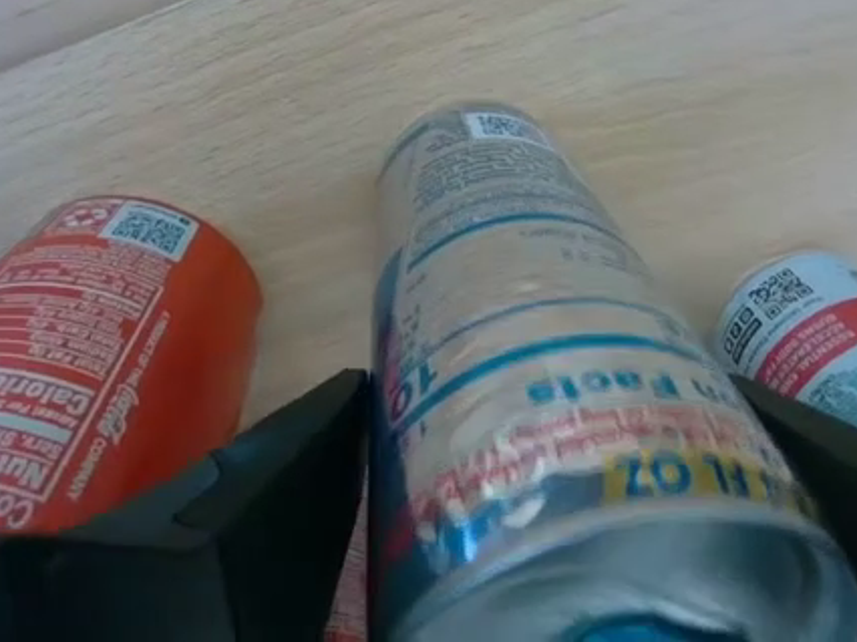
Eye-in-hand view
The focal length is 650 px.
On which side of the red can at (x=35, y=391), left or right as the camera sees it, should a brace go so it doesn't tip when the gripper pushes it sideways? left
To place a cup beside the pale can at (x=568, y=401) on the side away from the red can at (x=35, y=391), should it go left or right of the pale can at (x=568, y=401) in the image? right
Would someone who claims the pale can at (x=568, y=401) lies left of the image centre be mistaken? yes
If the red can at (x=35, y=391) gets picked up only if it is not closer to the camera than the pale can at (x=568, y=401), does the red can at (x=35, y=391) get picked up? yes
